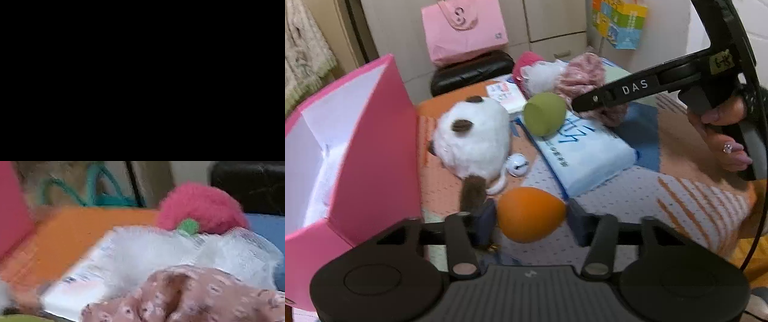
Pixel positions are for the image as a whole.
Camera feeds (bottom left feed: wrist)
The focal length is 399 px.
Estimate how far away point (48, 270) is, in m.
0.295
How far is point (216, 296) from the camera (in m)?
0.133
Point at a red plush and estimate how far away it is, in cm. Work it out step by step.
Location: (200, 210)
Endpoints: (160, 205), (243, 212)
Apparent size = √((243 - 160)² + (212 - 205)²) = 83 px
Physical size ≈ 4.9 cm
Depth = focal length · physical size / apparent size = 399 · 4.9 / 83 = 23.6 cm
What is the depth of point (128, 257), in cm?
19.2
